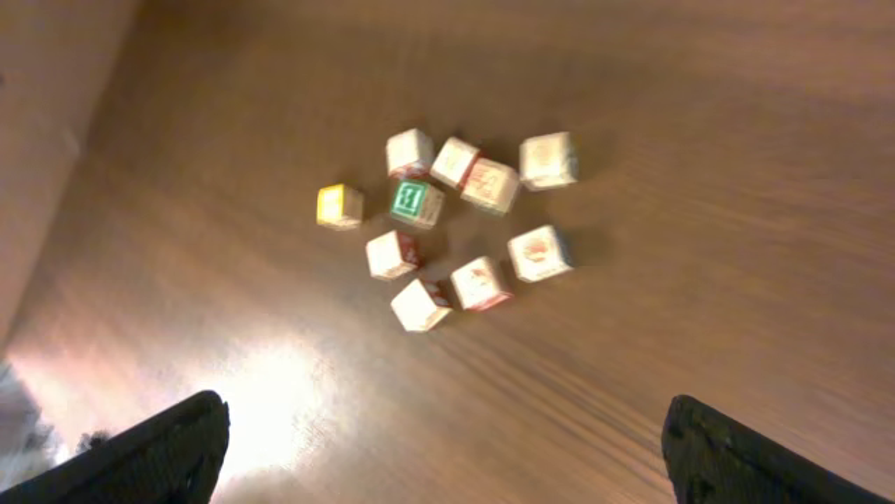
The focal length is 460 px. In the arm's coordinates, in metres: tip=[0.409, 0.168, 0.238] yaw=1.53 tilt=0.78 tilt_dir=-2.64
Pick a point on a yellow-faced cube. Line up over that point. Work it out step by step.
Yellow-faced cube: pixel (340, 200)
Spot straight below the gripper: (611, 372)
Gap right in the picture ≈ -0.222 m
Gap up in the picture ≈ 0.148 m
Picture right, in the arm's axes = (cos(yaw), sin(yaw)) = (cos(1.53), sin(1.53)) = (0.041, 0.999)
Picture up, in the arm's axes = (-sin(yaw), cos(yaw)) = (-0.999, 0.041)
Move = gap right × picture right + gap up × picture up = -0.222 × (0.041, 0.999) + 0.148 × (-0.999, 0.041) = (-0.157, -0.216) m
Target = tip + move = (0.409, 0.168) + (-0.157, -0.216) = (0.252, -0.048) m
Length of the move = √((-0.157)² + (-0.216)²) = 0.267 m
Lined up already (within 0.02 m)? 0.267 ≥ 0.02, so no
